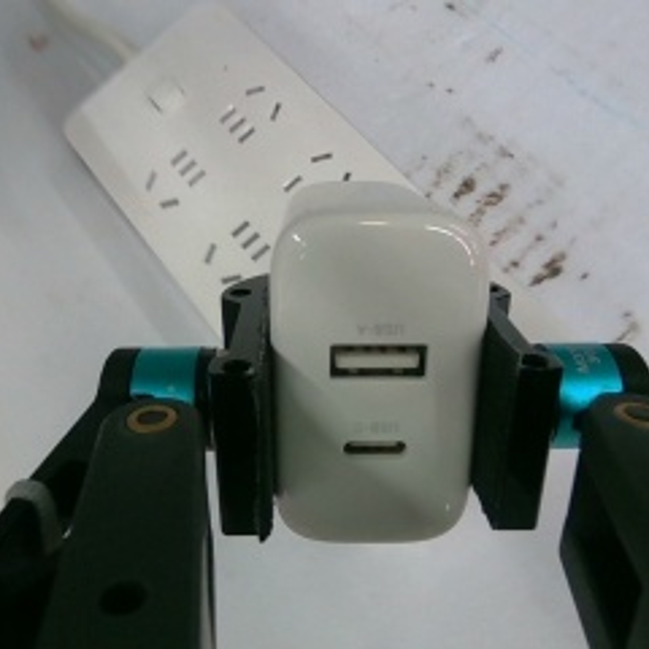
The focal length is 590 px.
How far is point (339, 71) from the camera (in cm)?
25.5
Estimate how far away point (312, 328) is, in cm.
9.0
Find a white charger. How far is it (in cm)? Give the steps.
Location: (374, 379)
Opposite edges: (277, 362), (477, 362)
Size in the image = 477 − 277 = 200 px
Actual size ≈ 3.2 cm
Depth = focal length × actual size ÷ size in the image = 590 × 3.2 ÷ 200 = 9.4 cm
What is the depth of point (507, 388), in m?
0.086
